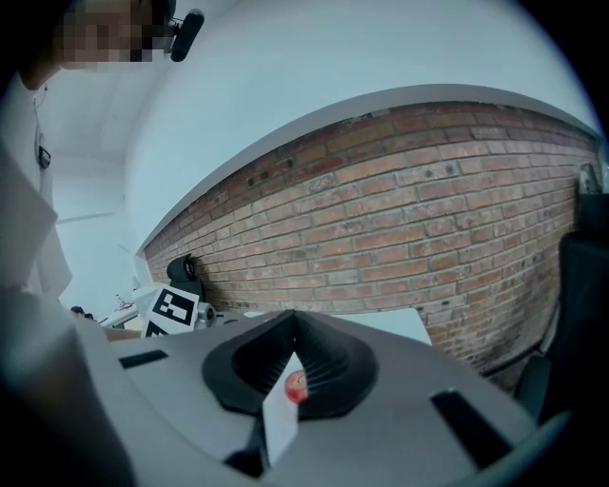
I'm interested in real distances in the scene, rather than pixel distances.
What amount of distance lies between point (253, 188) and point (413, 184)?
582 millimetres

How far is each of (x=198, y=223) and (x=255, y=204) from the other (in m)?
0.46

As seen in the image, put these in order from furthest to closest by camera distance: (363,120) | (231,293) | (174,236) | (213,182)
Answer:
(174,236) > (231,293) > (213,182) > (363,120)

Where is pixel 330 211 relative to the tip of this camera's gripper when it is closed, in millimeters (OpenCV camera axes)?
(101, -156, 367)

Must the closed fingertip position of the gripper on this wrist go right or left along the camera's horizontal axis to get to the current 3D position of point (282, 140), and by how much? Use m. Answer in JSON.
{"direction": "left", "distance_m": 0.059}

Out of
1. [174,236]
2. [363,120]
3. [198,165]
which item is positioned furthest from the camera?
[174,236]

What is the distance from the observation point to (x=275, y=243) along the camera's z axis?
57.3 centimetres

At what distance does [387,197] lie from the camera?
0.40m

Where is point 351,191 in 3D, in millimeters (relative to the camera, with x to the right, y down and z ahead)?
(158, -163, 437)

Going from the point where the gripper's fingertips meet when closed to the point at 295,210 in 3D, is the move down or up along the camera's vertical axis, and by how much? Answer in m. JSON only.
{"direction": "up", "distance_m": 0.168}

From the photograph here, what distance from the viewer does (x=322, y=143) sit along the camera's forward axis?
1.419 ft

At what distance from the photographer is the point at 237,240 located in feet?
2.12

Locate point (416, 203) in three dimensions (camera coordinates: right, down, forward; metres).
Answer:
(0.351, -0.121, 0.370)

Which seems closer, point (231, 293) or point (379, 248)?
point (379, 248)

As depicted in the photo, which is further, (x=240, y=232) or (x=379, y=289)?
(x=240, y=232)

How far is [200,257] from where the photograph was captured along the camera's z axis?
2.613 feet

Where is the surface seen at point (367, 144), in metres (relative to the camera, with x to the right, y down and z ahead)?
(0.208, -0.313, 0.384)

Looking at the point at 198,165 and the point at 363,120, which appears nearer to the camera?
the point at 363,120

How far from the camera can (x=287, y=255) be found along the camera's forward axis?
0.56 m

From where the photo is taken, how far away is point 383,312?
0.46 metres

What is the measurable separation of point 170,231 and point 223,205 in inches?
28.61

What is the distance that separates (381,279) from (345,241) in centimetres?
18.1

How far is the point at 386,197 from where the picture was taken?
0.40 m

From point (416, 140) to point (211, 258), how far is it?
106.2 centimetres

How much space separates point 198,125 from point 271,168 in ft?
1.35

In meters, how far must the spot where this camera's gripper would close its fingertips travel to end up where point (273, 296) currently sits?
0.57

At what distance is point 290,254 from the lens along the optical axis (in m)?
0.56
